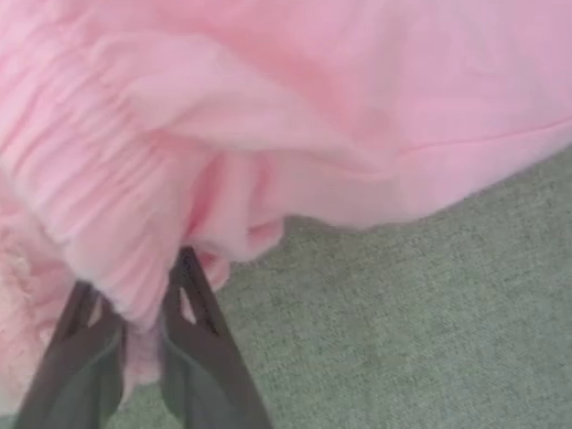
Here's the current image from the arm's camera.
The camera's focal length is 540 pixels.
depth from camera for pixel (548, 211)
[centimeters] About 17.3 centimeters.
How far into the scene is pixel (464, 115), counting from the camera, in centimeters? That's 14.1 centimeters.
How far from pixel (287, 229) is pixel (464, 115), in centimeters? That's roughly 5.1 centimeters.
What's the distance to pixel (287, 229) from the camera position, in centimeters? About 13.8 centimeters.
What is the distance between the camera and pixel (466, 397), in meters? About 0.161 meters.
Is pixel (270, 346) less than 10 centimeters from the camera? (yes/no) No.
